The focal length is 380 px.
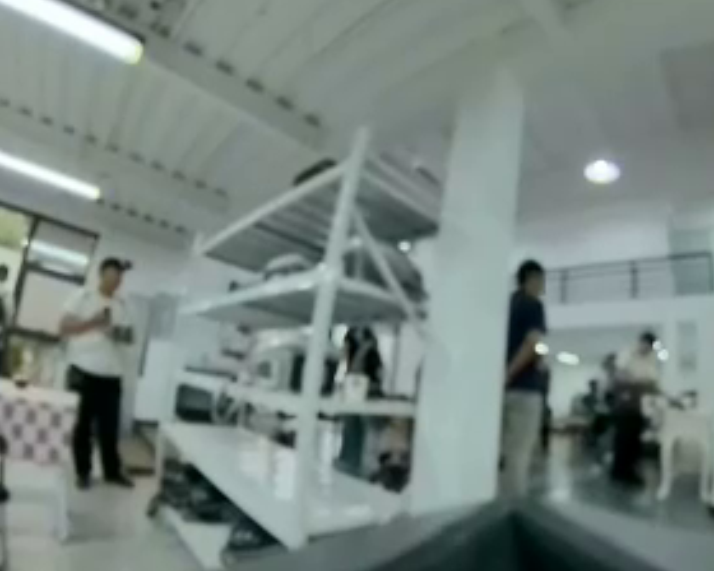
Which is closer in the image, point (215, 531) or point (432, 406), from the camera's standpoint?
point (432, 406)

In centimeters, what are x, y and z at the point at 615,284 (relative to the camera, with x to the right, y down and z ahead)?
(458.9, -8.3, 586.0)

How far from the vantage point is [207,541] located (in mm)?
1804

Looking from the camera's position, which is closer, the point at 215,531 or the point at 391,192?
the point at 391,192

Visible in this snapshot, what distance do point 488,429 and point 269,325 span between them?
1.670 metres

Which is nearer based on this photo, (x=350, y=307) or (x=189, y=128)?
(x=350, y=307)

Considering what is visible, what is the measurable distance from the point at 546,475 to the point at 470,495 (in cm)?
275.7

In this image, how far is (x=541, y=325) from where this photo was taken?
2.171 meters

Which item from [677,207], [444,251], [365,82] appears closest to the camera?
[444,251]

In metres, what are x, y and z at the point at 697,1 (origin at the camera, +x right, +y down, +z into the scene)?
(1.192, -1.193, 0.925)

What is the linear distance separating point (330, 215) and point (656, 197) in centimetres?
689.2

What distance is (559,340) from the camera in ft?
20.722

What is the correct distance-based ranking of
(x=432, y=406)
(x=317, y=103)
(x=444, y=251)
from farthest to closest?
(x=317, y=103)
(x=444, y=251)
(x=432, y=406)

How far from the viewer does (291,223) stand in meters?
2.046

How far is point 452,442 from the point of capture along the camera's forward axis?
122.5 centimetres

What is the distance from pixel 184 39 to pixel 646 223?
23.728 ft

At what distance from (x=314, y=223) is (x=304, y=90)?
1131 mm

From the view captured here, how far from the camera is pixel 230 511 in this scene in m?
2.088

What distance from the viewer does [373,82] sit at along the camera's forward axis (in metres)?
2.337

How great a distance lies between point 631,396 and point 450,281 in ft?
9.186

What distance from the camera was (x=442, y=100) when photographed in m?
2.328

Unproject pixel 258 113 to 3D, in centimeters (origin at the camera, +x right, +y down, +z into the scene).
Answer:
(-69.6, -113.3, 261.6)

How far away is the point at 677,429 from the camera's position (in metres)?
2.182
